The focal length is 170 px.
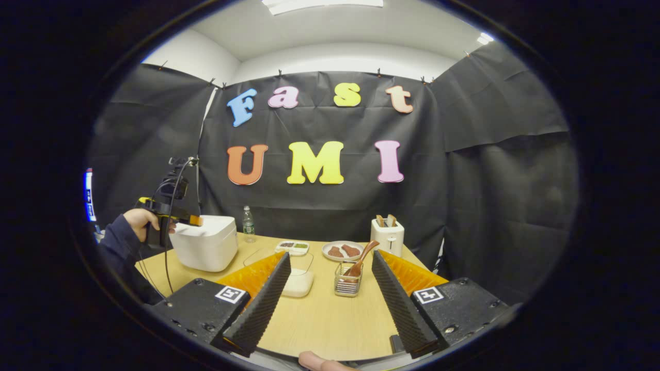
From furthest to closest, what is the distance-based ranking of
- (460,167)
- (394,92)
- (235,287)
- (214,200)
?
(394,92) → (214,200) → (460,167) → (235,287)

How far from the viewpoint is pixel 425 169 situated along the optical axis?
0.991 metres

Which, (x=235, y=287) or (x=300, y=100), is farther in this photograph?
(x=300, y=100)

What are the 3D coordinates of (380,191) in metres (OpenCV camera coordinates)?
(0.318, 0.040, 1.004)

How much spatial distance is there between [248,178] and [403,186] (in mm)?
1024

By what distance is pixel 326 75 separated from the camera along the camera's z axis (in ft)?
3.557

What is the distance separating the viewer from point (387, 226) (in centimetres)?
72.7

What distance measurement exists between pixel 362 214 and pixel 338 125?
70.2 centimetres

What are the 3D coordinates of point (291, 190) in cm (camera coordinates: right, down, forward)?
(-24.3, 3.7, 102.1)

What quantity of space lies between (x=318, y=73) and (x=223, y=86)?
0.873m

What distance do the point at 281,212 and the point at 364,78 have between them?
4.456ft

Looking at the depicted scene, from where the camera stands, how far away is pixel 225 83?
99.8 cm

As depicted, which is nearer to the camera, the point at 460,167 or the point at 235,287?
the point at 235,287

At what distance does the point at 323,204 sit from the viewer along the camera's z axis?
101.2 cm

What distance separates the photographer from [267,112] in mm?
1051

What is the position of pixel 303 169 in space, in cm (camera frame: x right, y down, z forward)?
(-17.1, -11.7, 104.5)

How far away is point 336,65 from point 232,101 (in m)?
0.965

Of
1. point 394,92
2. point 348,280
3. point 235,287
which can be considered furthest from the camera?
point 394,92

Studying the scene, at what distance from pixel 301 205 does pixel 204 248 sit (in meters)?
0.670

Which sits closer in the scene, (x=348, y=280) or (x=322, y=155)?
(x=348, y=280)

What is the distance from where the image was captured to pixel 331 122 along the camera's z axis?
1071 millimetres

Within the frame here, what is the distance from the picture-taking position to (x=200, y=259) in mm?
387

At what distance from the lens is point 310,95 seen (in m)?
1.070
